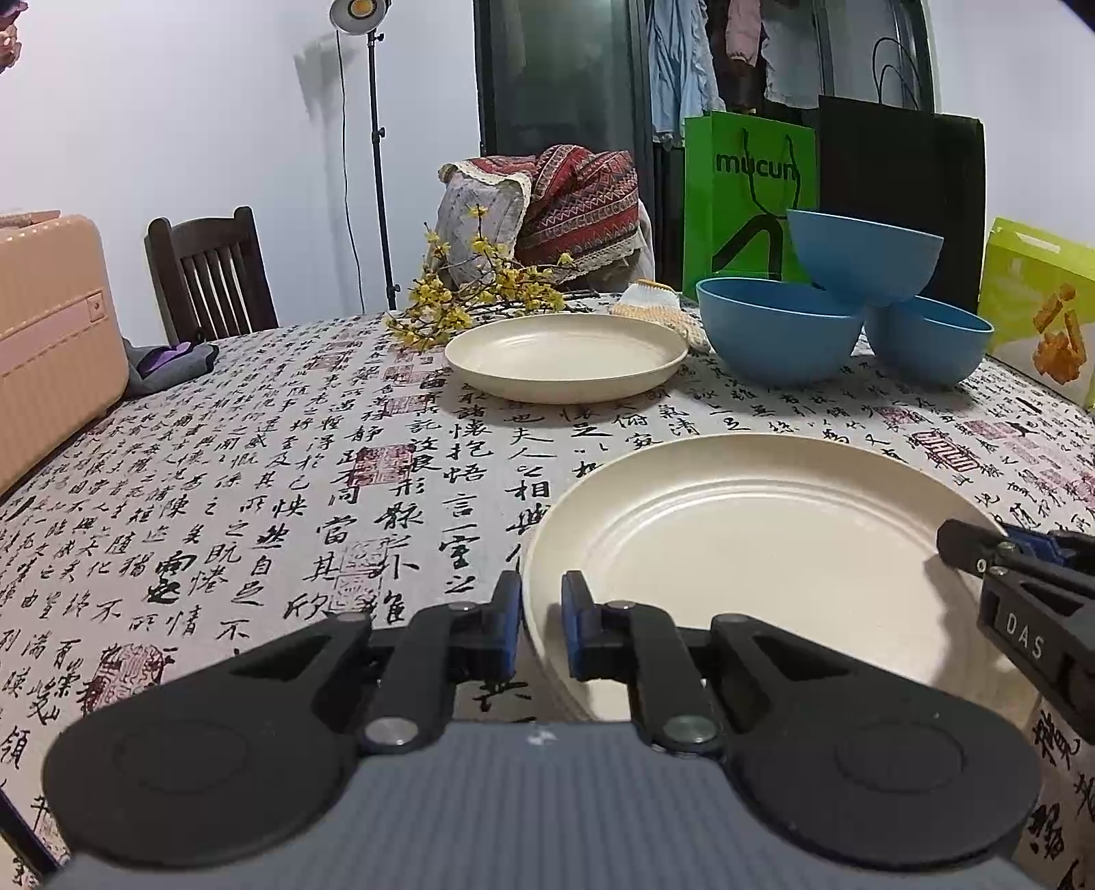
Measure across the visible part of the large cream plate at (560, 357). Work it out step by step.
Real size: about 19.3 cm
Edge pixels: (446, 358), (683, 358)
Size in pixels = 683 - 446 = 237 px
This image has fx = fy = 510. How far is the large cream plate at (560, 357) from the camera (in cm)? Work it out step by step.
Depth = focal length * real size / size in pixels = 510 * 19.3 / 237 = 41.5 cm
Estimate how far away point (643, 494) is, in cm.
21.8
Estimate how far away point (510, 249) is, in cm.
95.6
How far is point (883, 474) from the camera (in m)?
0.204
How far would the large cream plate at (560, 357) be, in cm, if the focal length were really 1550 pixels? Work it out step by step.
Depth = focal length * real size / size in pixels = 1550 * 19.3 / 237 = 126.2 cm
